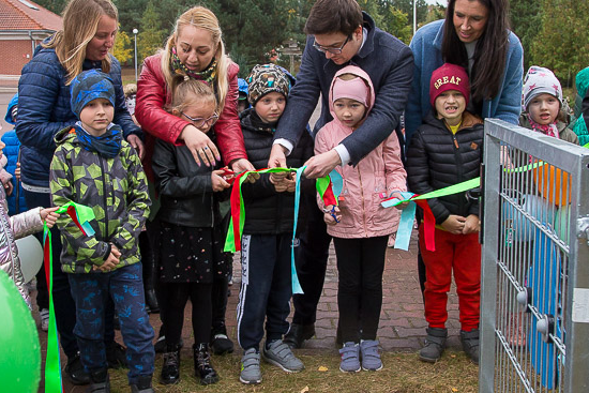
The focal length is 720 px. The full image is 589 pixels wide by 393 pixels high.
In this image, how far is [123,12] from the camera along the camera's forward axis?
222 feet

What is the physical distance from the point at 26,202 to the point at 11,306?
3.09m

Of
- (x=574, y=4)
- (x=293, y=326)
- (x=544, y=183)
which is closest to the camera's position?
(x=544, y=183)

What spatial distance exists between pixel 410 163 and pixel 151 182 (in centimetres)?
155

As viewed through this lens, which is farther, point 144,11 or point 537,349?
point 144,11

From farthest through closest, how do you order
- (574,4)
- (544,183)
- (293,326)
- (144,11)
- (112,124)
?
(144,11)
(574,4)
(293,326)
(112,124)
(544,183)

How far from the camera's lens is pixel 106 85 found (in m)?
3.54

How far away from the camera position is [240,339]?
426cm

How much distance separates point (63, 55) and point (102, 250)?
1.16m

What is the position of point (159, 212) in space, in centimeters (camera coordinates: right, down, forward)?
(-78, 9, 412)

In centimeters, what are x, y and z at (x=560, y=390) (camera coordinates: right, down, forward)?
(70, 51, 190)

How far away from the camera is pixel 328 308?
5.46m

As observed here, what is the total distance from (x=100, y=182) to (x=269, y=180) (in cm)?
96

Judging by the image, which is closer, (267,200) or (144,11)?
(267,200)

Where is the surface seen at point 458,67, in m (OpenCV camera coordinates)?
(0.95, -0.74, 4.10)

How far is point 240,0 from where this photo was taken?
3739 centimetres

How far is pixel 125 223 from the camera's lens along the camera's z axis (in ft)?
11.7

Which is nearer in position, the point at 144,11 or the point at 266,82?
the point at 266,82

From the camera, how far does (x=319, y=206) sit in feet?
13.8

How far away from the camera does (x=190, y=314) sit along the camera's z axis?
5201 millimetres

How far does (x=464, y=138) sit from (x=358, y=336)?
1.33 meters

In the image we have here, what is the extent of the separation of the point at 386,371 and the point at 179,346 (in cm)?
121

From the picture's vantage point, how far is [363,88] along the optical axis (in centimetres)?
402
